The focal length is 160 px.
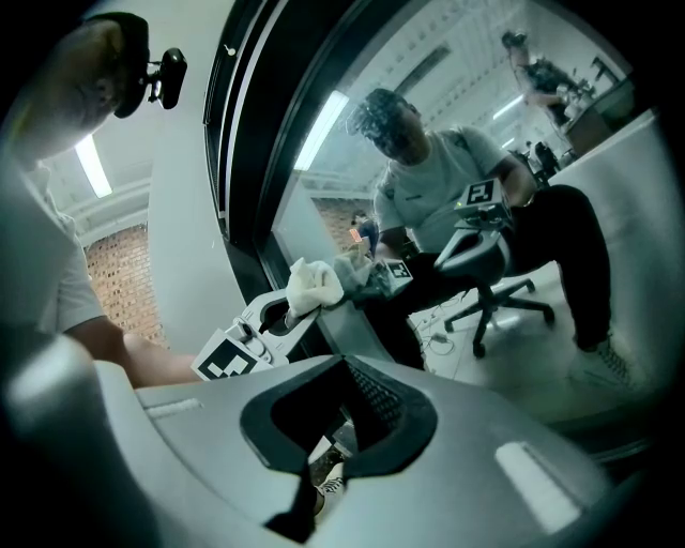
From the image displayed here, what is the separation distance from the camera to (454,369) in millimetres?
621

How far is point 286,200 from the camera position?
1.501 ft

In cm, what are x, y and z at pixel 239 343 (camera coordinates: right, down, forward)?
(-13.3, 8.8, 17.5)

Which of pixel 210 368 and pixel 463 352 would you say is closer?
pixel 210 368

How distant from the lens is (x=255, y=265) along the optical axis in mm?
512

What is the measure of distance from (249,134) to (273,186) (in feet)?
0.52

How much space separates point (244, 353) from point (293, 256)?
1.600 feet

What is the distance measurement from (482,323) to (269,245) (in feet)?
3.35

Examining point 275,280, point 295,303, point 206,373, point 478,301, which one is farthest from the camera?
point 478,301

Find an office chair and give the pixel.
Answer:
(503, 300)

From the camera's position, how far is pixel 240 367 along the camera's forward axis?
156 millimetres

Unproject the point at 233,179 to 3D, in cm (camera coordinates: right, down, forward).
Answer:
(-24.8, -21.1, 29.2)

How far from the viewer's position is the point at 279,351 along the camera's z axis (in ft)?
0.70

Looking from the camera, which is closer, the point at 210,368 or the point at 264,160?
the point at 210,368

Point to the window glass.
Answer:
[352, 149]

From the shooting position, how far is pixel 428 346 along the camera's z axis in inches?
36.03

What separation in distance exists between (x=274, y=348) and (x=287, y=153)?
0.38m

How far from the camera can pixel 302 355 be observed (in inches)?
19.44

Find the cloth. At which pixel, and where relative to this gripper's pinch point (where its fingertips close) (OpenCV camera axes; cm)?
(311,284), offset (-3.9, -3.8, 11.7)

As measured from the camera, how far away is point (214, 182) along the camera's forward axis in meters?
0.52
